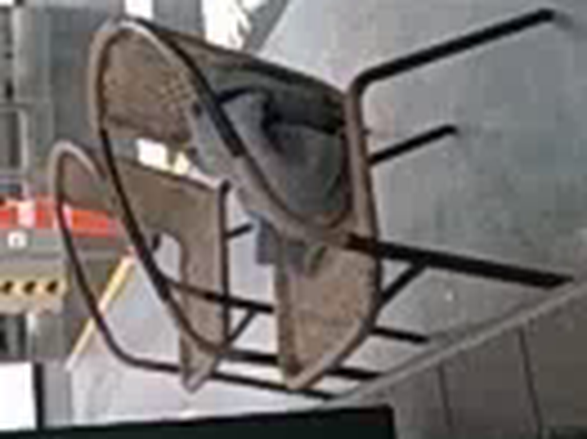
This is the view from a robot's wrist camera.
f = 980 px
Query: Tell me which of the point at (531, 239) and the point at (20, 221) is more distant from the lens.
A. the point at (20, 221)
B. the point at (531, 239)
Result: A
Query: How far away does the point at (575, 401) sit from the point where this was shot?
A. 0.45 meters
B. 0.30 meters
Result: A
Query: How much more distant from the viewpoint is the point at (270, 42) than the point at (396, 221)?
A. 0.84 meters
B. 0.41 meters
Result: A
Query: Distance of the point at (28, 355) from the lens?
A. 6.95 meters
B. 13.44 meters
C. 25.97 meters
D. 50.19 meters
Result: A
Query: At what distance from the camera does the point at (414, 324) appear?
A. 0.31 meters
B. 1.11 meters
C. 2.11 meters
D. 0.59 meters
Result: C
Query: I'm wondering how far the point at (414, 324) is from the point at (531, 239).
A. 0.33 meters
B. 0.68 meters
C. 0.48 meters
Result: C
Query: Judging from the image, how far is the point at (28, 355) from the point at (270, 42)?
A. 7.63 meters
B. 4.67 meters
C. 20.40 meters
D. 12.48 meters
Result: B
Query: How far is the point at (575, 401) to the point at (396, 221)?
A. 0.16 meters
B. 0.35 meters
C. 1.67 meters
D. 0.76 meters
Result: C
